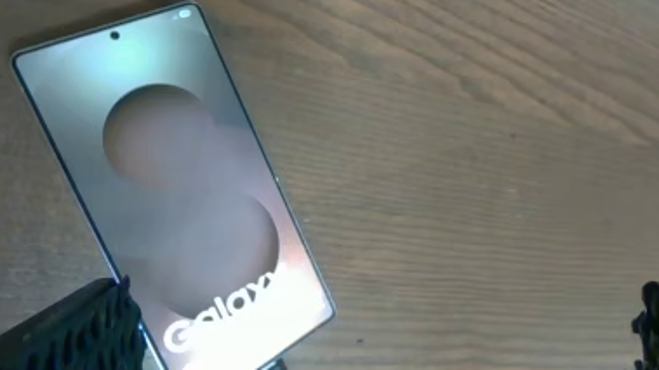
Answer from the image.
jaw tips to the phone at (129, 87) forward along the gripper's pointing direction: 14.4 cm
sideways move to the phone at (129, 87): 11.3 cm to the left
